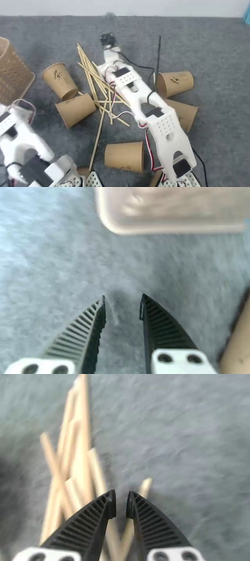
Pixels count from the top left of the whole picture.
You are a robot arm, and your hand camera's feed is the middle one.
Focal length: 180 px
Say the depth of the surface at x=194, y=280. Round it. approx. 6 inches
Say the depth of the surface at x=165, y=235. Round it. approx. 6 inches
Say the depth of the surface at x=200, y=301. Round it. approx. 7 inches
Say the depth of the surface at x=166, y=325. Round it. approx. 4 inches
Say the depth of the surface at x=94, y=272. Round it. approx. 6 inches
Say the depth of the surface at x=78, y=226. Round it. approx. 6 inches
